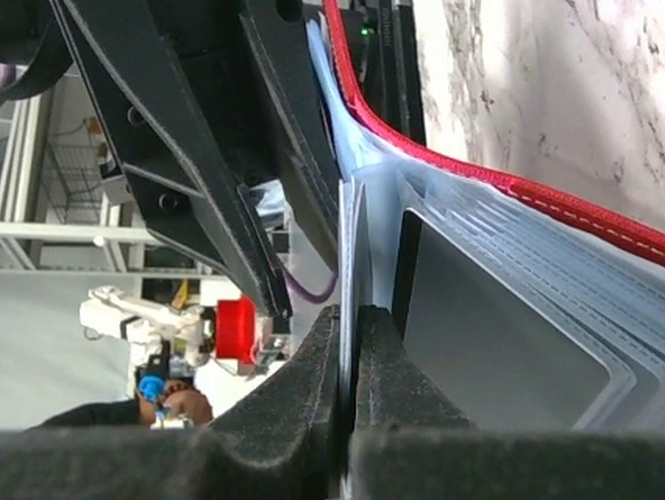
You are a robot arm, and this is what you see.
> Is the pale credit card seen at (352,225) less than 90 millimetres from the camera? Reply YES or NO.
NO
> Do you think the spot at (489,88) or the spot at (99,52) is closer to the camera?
The spot at (99,52) is nearer the lens.
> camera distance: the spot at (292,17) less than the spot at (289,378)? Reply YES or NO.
NO
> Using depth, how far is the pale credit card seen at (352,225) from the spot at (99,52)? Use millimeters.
It's about 88 millimetres.
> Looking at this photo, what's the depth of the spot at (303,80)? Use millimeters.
170 millimetres or so.
